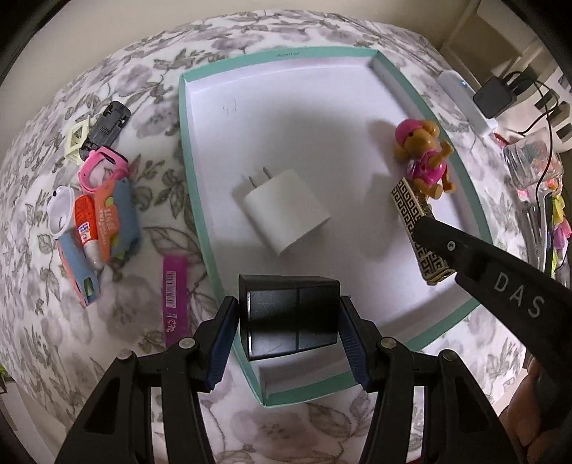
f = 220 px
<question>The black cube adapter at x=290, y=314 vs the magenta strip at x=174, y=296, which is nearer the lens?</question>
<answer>the black cube adapter</answer>
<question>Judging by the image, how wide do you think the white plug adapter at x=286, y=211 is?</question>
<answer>41 millimetres</answer>
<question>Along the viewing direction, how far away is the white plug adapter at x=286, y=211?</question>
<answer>129 millimetres</answer>
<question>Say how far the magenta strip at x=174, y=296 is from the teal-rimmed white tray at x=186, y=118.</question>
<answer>142 millimetres</answer>
